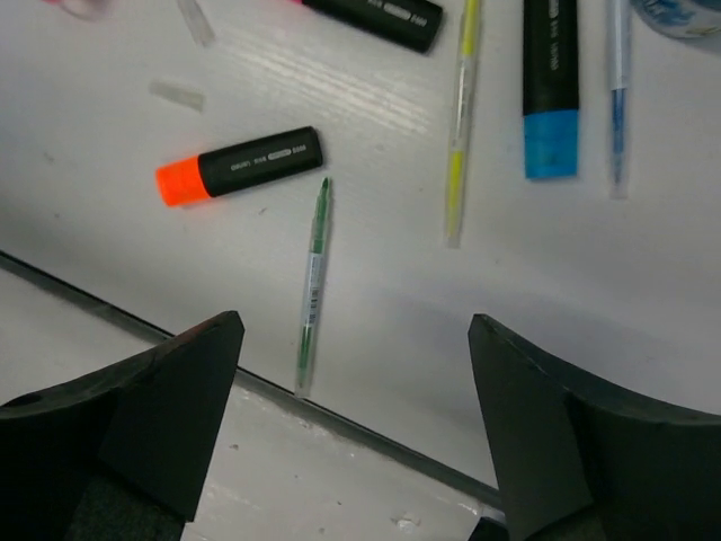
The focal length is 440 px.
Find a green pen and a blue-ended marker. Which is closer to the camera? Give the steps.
Green pen: pixel (321, 222), depth ≈ 26.9 cm
Blue-ended marker: pixel (552, 102), depth ≈ 21.4 cm
Compare the depths: 21.4 < 26.9
Closer to the camera: blue-ended marker
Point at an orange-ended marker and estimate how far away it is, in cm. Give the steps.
Pixel: (256, 162)
Endpoints: (233, 145), (245, 187)
Apparent span = √((245 - 233)² + (187 - 145)²) = 44 px
Actual span ≈ 2.5 cm
Distance = focal length · actual span / apparent span = 440 · 2.5 / 44 = 25.0 cm
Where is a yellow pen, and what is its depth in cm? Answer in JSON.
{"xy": [469, 45], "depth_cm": 22.8}
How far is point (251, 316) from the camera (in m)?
0.295
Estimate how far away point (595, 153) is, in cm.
22.9
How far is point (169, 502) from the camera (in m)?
0.100
